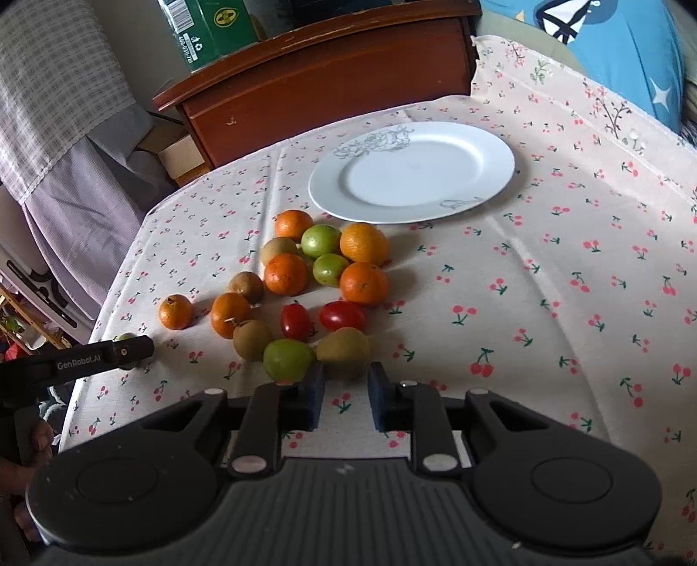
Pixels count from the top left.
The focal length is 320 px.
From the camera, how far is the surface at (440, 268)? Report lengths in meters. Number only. 0.210
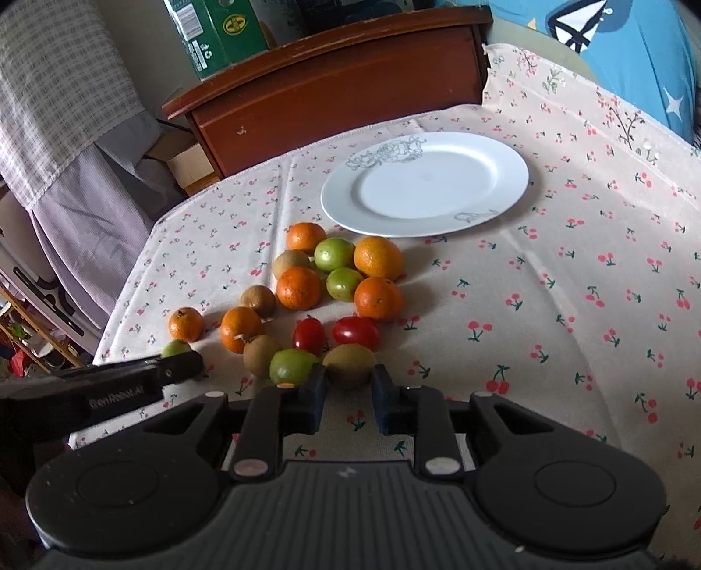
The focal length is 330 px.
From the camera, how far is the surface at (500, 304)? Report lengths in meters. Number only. 0.185
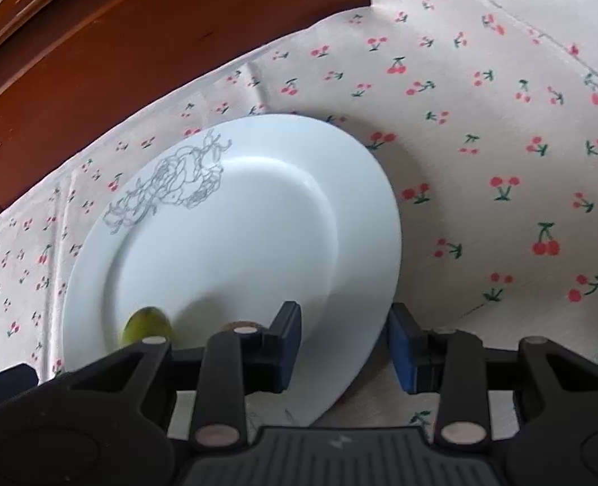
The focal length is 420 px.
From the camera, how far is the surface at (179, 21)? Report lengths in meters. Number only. 0.283
